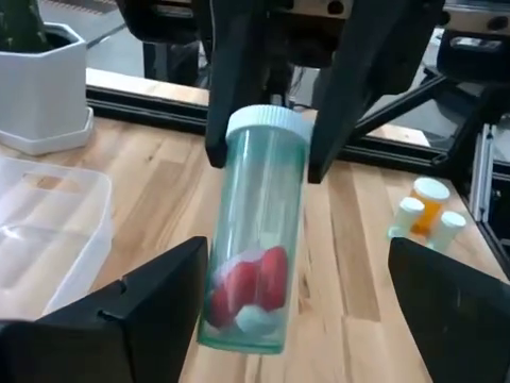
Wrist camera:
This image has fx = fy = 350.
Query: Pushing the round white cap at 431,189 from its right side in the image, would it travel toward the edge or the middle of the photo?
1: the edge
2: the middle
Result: 2
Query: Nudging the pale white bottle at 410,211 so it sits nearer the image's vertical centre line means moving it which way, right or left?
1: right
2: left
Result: 2
